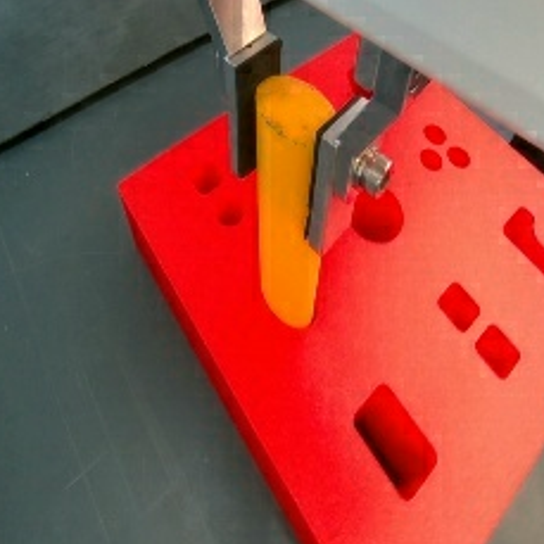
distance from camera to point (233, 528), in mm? 202
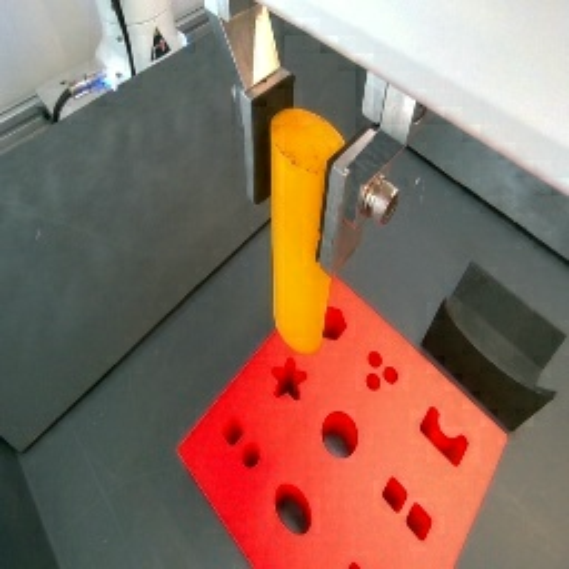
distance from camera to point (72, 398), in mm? 399
